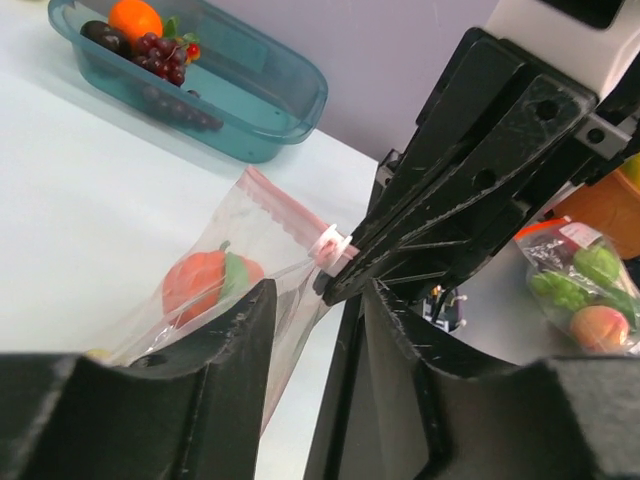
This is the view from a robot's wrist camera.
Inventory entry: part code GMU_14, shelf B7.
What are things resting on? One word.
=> Table
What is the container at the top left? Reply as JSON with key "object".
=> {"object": "translucent blue bin"}
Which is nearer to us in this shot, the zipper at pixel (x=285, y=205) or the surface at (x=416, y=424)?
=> surface at (x=416, y=424)
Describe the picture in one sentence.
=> A black robot gripper holds the slider of a clear zip bag with a reddish-orange item inside, above a white table with a bin of fruit, while another gripper's dark fingers show at the bottom.
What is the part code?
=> The code is GMU_14.
